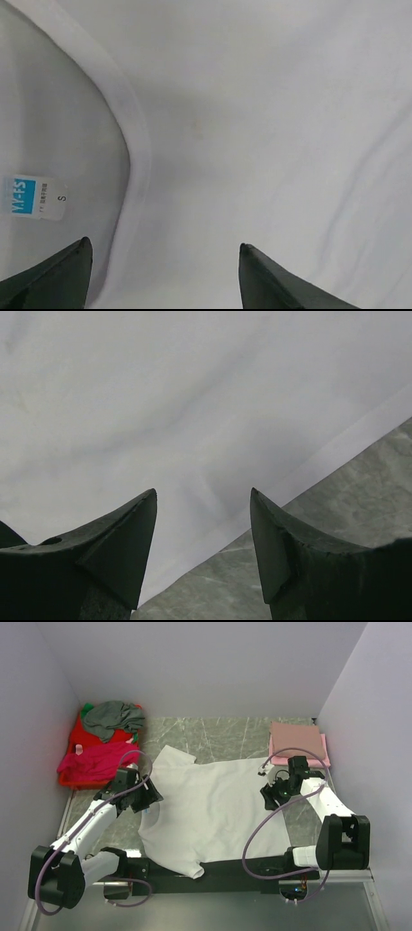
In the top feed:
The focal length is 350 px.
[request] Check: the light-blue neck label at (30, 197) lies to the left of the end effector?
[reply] yep
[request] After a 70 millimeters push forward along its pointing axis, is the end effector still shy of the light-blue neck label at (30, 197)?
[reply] nope
